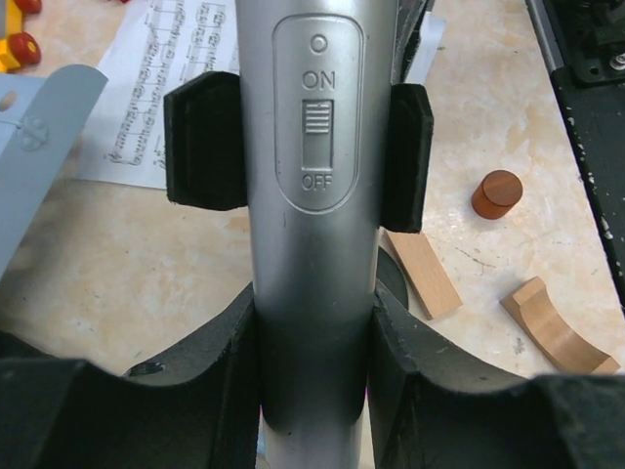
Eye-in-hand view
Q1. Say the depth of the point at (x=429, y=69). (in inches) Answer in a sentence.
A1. The point at (x=429, y=69) has a depth from the camera of 14.6 in.

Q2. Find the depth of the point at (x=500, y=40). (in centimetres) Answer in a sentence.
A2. In this image, the depth of the point at (x=500, y=40) is roughly 37.4 cm.

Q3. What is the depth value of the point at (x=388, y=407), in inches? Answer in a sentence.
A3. The point at (x=388, y=407) sits 3.8 in from the camera.

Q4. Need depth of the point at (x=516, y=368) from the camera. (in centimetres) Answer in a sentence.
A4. The point at (x=516, y=368) appears at a camera distance of 29.4 cm.

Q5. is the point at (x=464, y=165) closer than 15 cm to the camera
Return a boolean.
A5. false

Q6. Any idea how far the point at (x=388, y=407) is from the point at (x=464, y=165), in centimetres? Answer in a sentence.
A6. The point at (x=388, y=407) and the point at (x=464, y=165) are 28.5 cm apart.

